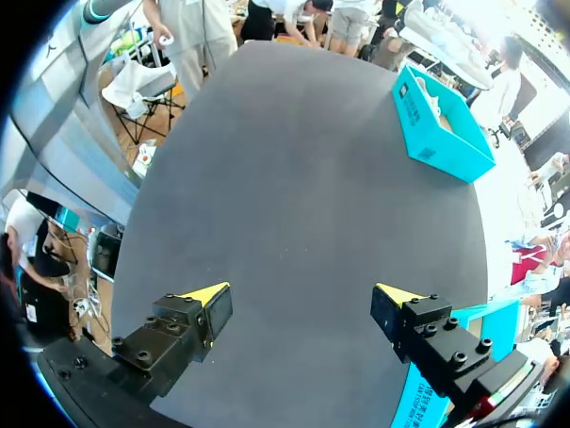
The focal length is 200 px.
Can you measure the spot at column 380, row 269 to the spot at column 382, row 156 (centimeters)? Format: JSON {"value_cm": 28.0}
Can you measure the spot at column 442, row 317 to the spot at column 261, row 82 (centimeters)? Format: JSON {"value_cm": 66.4}
Can you measure the spot at column 214, row 64 to the spot at column 351, row 116 (centimeters)? Format: JSON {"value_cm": 88.0}
the depth at the spot at column 382, row 156 (centimeters)? Format: JSON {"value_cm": 44.3}
Compute the depth of the spot at column 442, row 317 in camera coordinates. (in centimeters) Format: JSON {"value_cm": 5.5}
which is deeper the spot at column 387, row 62 or the spot at column 214, row 64
Format: JSON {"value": "spot at column 387, row 62"}
Which one is closer to the lens, the spot at column 380, row 269 or the spot at column 261, row 82, in this image? Format: JSON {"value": "spot at column 380, row 269"}
Depth to the spot at column 351, row 116, please. (in centimeters) Format: JSON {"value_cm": 48.7}
